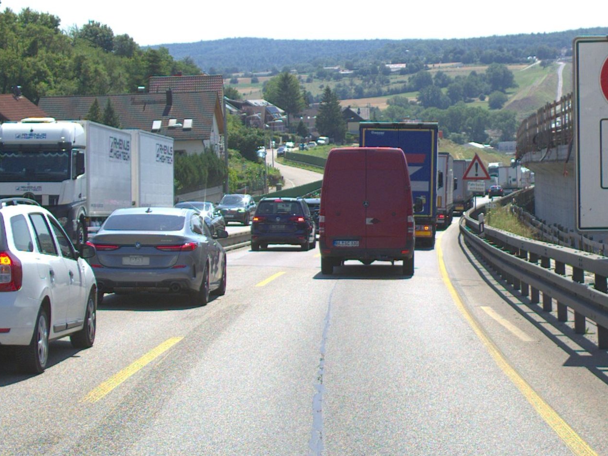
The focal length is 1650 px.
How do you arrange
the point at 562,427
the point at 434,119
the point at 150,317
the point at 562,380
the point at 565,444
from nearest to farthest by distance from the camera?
the point at 565,444 < the point at 562,427 < the point at 562,380 < the point at 150,317 < the point at 434,119

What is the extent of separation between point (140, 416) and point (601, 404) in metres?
3.59

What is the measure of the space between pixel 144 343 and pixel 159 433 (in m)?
6.83

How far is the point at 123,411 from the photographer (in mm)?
12285

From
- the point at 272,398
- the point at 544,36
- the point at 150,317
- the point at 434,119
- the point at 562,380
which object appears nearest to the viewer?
the point at 272,398

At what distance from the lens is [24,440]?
10826 millimetres

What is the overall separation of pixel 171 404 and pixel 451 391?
2.44 meters

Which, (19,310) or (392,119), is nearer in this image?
(19,310)

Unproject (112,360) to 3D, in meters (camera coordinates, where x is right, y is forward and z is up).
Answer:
(-1.85, 16.06, -1.28)

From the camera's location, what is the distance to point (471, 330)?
20029mm

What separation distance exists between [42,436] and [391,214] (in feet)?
73.7

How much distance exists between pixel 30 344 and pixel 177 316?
8.28 metres

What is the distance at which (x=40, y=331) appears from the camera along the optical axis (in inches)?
552

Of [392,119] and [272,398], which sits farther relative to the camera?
[392,119]

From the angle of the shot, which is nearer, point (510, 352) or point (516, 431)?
point (516, 431)

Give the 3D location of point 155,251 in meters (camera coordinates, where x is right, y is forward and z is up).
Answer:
(-2.06, 22.98, -0.33)

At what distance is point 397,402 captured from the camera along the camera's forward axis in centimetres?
1285

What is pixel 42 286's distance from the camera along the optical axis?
1409 cm

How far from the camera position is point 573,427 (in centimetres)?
1142

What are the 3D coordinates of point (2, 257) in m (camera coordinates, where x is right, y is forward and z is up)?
(-2.46, 13.55, -0.24)

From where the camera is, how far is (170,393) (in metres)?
13.4

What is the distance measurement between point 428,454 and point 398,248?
75.1ft

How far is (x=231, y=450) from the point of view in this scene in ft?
34.0
